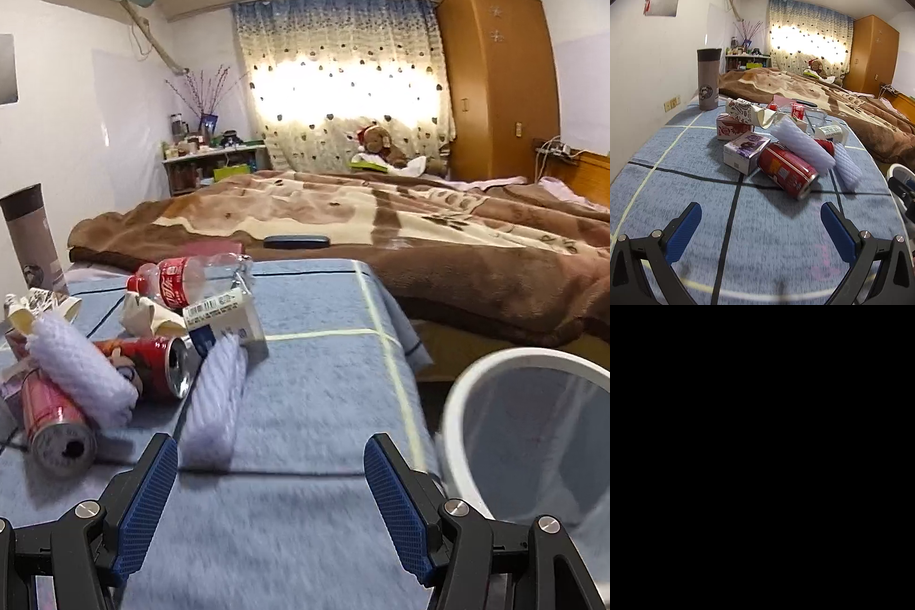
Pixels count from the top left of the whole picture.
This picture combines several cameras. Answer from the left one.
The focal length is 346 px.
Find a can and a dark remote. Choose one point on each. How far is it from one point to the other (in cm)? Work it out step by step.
Can: at (55, 420), depth ≈ 18.4 cm
Dark remote: at (296, 241), depth ≈ 70.2 cm
Gap in the image plane ≈ 34.3 cm
Depth gap = 70.2 - 18.4 = 51.8 cm
Total distance = √(gap in the image plane² + depth gap²) = √(34.3² + 51.8²) = 62.1 cm
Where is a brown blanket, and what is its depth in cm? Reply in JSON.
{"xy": [471, 247], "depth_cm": 57.0}
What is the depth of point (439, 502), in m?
0.075
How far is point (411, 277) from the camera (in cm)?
55.2
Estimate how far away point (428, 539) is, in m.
0.066
